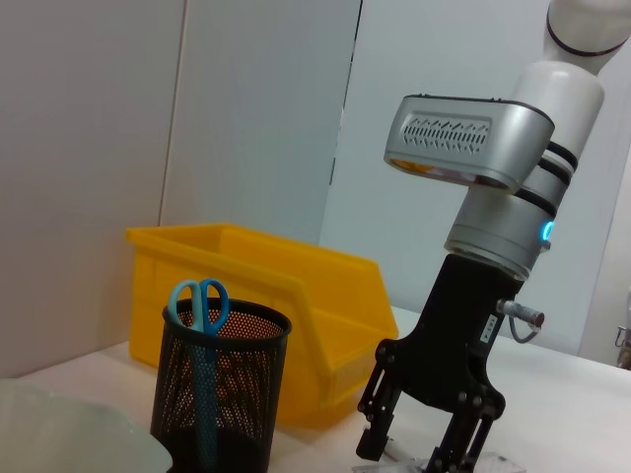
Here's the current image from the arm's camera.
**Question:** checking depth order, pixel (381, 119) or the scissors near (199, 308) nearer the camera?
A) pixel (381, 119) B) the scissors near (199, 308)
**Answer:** B

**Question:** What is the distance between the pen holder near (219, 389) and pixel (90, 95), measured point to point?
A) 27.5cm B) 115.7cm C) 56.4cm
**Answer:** A

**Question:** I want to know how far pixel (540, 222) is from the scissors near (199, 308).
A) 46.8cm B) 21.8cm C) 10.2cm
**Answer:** B

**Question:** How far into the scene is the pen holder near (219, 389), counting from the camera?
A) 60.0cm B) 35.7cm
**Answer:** B

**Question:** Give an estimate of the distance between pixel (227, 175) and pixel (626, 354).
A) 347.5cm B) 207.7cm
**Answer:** B

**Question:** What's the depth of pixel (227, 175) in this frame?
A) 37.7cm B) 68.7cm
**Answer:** B

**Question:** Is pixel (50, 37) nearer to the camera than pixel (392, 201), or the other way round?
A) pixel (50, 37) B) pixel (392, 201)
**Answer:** A

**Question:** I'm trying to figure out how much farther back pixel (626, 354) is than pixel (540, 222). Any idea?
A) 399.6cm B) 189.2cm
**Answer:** B

